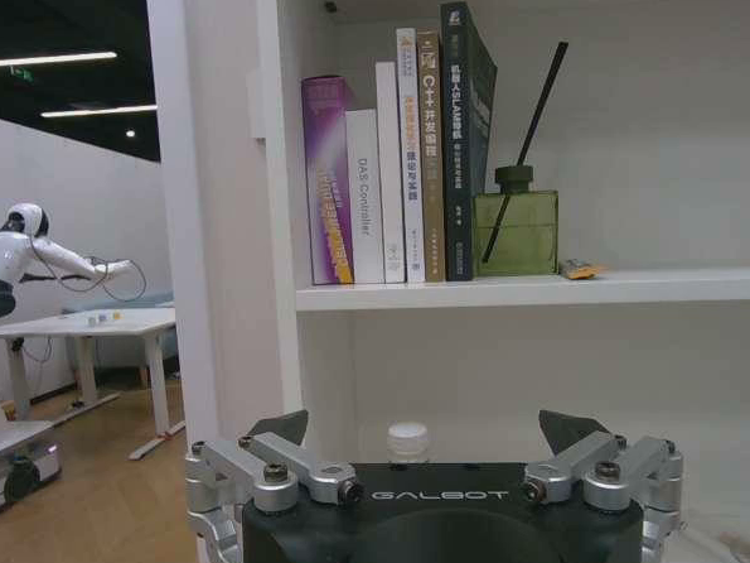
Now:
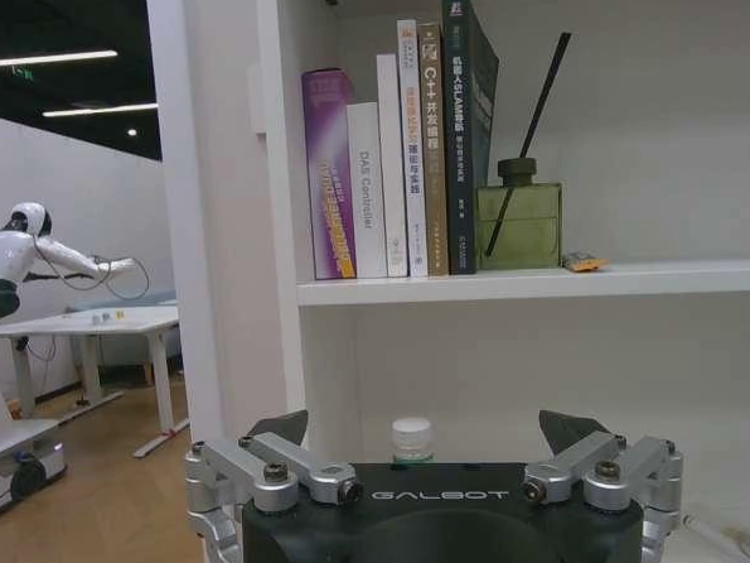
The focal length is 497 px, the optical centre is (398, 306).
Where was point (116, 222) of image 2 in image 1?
[114, 224]
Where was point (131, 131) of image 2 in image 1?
[130, 133]
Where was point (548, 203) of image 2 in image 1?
[545, 211]
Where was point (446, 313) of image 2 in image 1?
[443, 319]
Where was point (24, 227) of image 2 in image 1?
[21, 228]
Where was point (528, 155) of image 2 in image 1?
[526, 163]
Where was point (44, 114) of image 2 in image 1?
[43, 114]
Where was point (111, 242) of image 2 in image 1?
[108, 244]
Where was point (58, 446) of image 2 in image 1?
[53, 448]
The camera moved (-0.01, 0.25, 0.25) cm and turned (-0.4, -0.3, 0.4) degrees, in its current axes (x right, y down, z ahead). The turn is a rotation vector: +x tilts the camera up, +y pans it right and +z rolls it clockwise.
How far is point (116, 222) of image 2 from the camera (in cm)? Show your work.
Same point in image 1: (114, 224)
Lens distortion: small
Corrected for the turn = (114, 224) rotated by (0.4, 0.3, -0.4) degrees = (117, 223)
Parallax in x = 117 − 116 = 1 px, too small to triangulate
Depth by eye ≈ 435.6 cm
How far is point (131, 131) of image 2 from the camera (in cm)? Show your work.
Same point in image 1: (130, 133)
Lens distortion: small
Corrected for the turn = (130, 133) rotated by (0.4, 0.3, -0.4) degrees = (131, 131)
Parallax in x = 131 − 131 = 0 px, too small to triangulate
Depth by eye ≈ 536.8 cm
